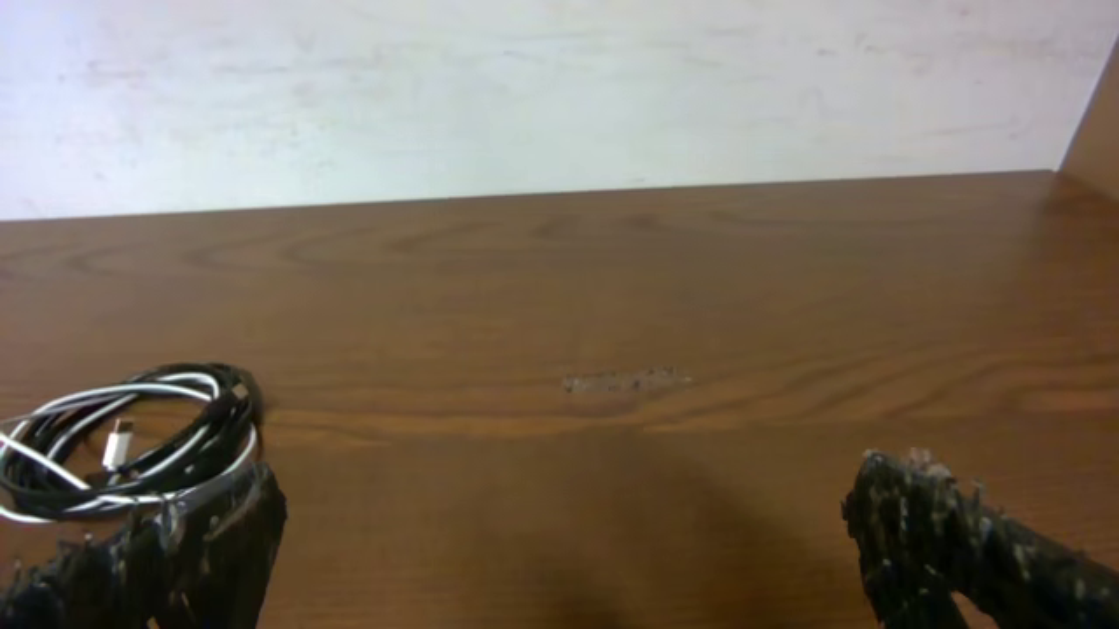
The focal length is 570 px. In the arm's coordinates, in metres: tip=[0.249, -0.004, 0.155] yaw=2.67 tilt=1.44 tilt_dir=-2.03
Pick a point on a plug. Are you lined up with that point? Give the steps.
Plug: pixel (121, 439)
Spot straight below the gripper: below the picture
Offset right in the picture ≈ -0.270 m
Offset up in the picture ≈ 0.179 m
Picture right, in the arm's axes = (cos(yaw), sin(yaw)) = (cos(2.67), sin(2.67)) = (-0.891, 0.454)
Picture up, in the arm's axes = (-sin(yaw), cos(yaw)) = (-0.454, -0.891)
Move = offset right * picture right + offset up * picture up = -0.270 * (-0.891, 0.454) + 0.179 * (-0.454, -0.891) = (0.159, -0.282) m
Target = tip + move = (0.249, -0.004) + (0.159, -0.282) = (0.408, -0.286) m
Length of the move = sqrt(0.159^2 + (-0.282)^2) = 0.324 m
Lined up (within 0.02 m)? 0.324 >= 0.02, so no
